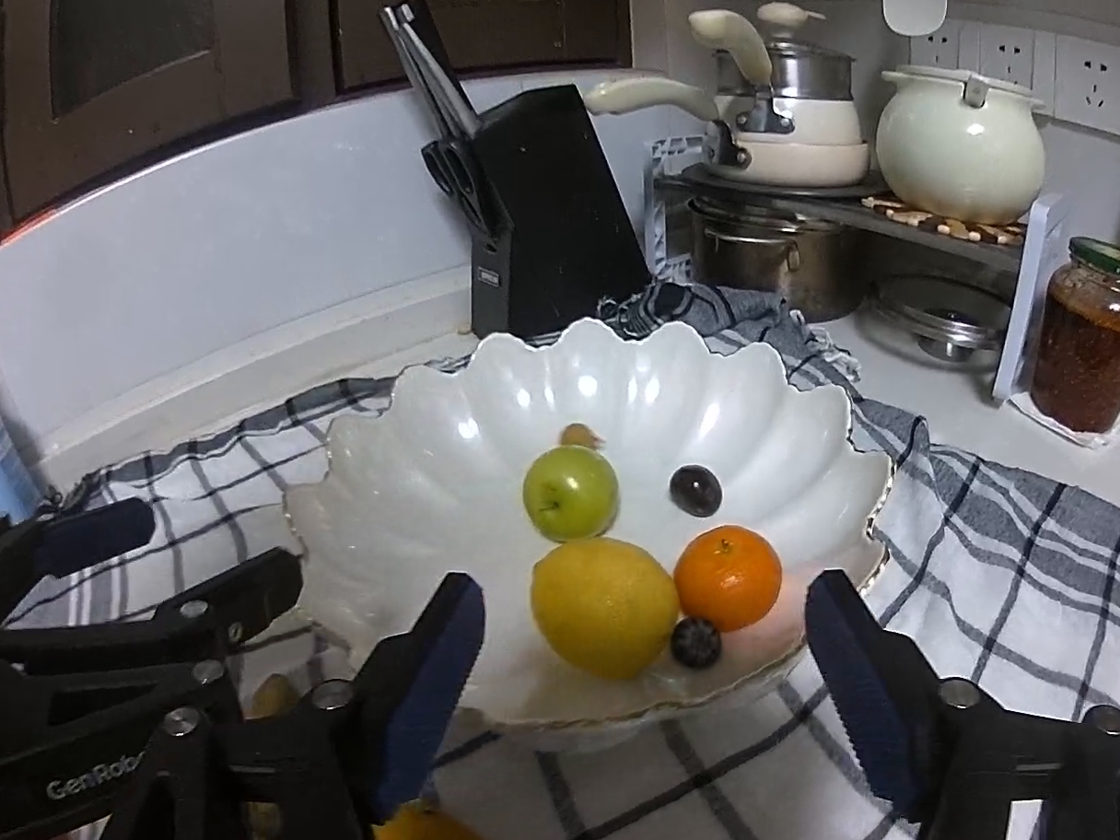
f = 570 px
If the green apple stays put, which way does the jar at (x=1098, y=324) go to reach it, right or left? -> left
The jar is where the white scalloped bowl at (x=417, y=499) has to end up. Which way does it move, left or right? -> right
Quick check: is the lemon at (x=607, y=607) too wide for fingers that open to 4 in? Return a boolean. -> False
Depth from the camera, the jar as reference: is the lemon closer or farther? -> closer
